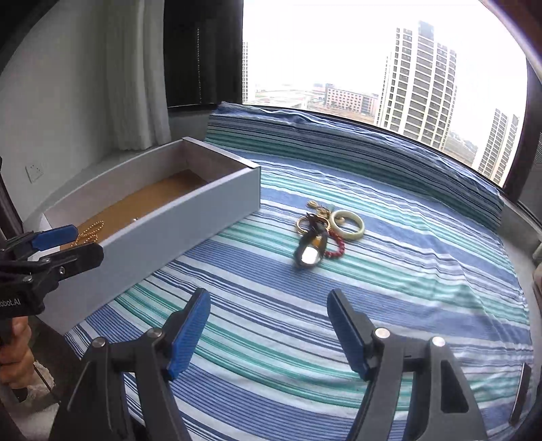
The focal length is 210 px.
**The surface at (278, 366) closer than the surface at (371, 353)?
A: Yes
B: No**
B

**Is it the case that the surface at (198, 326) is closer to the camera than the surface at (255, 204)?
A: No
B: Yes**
B

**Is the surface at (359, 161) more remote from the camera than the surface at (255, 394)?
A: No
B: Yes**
B

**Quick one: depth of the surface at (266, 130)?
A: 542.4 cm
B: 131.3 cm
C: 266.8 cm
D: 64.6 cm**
D

